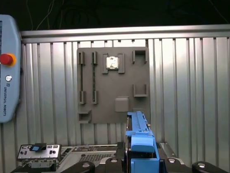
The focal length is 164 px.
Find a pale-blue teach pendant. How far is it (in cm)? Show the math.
Pixel: (6, 85)
Opposite edges: (8, 15), (8, 121)
Size in pixels = 121 - 15 = 106 px
True size: about 28.9 cm
Depth = focal length * true size / size in pixels = 164 * 28.9 / 106 = 44.7 cm
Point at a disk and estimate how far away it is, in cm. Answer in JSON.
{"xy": [139, 128], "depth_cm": 17.1}
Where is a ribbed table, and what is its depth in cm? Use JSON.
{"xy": [202, 89], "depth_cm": 47.8}
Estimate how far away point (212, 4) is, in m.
1.29
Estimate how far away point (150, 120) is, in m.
0.48
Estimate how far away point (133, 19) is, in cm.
130.1
